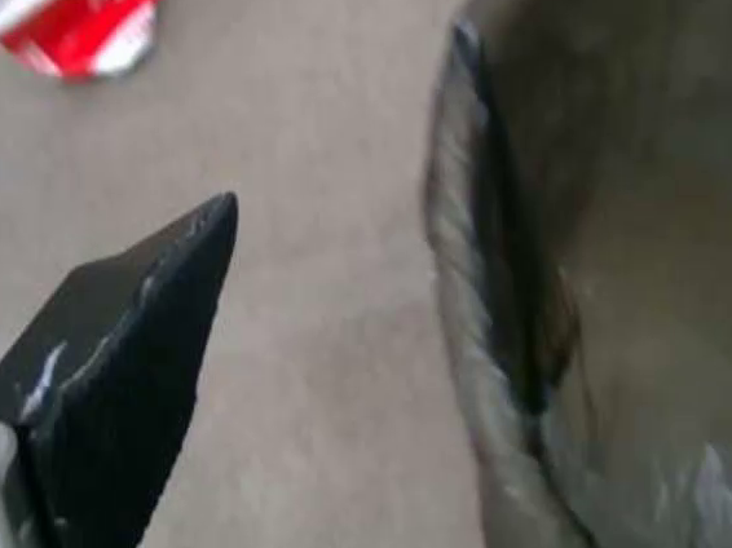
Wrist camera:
- Tell which is farther away: the surface at (384, 368) or the surface at (225, 122).
- the surface at (225, 122)
- In this picture, how far from the camera is the surface at (255, 211)? Measure in centimetres. Roughly is fine.
- 50 cm
- Could you estimate how far the surface at (715, 449) is from the camera? Measure in centimetres. Roughly is fine.
- 37 cm
- what depth is the surface at (313, 12) at
Measure in centimetres. Roughly is fine.
- 58 cm
- Of the surface at (190, 102) and the surface at (525, 40), which one is farther from the camera?
- the surface at (190, 102)
